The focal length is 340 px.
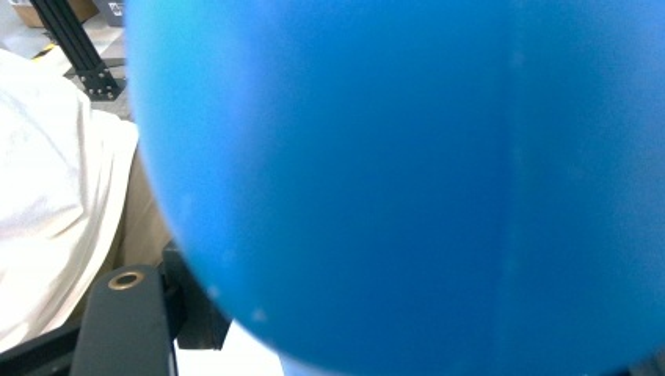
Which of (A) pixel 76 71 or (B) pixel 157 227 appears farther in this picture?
(A) pixel 76 71

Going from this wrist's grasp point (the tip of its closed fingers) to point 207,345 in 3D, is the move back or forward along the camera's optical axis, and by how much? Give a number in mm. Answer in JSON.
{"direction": "back", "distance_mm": 29}

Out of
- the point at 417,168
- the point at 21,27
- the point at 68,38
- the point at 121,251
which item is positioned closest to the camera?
the point at 417,168

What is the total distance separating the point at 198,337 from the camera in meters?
0.08

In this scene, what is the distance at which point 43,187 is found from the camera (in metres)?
0.25

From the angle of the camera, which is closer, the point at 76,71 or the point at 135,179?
the point at 135,179

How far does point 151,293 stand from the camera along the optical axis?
7.0 centimetres

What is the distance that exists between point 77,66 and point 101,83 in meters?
0.10

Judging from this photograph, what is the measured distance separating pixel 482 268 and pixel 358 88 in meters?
0.03

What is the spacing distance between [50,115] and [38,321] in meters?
0.17

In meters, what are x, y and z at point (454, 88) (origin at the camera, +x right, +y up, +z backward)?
(0.016, 0.013, -0.044)

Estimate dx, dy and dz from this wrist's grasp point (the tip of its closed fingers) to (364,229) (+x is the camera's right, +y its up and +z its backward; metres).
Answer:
(-0.004, 0.001, 0.063)

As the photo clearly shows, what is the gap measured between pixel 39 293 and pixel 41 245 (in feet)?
0.11

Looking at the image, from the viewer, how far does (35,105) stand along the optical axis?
0.28 m

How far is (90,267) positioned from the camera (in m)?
0.28

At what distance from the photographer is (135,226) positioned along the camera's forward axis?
329 mm

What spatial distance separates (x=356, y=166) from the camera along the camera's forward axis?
47mm

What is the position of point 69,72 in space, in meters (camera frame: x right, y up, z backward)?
(-1.136, 0.498, -1.465)

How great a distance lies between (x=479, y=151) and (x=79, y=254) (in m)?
0.32

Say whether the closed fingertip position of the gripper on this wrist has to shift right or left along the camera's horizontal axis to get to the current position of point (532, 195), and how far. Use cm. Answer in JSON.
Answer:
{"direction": "right", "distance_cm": 1.8}

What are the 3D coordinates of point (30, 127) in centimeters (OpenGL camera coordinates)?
(-22.6, 4.5, -25.3)

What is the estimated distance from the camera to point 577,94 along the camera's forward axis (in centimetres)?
4.3

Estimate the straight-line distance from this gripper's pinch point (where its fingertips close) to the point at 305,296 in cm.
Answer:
6.0

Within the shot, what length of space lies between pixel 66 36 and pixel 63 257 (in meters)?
1.47

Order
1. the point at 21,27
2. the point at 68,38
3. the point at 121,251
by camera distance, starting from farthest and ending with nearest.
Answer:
1. the point at 21,27
2. the point at 68,38
3. the point at 121,251

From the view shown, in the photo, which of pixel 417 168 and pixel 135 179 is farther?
pixel 135 179

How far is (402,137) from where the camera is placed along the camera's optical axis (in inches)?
1.80
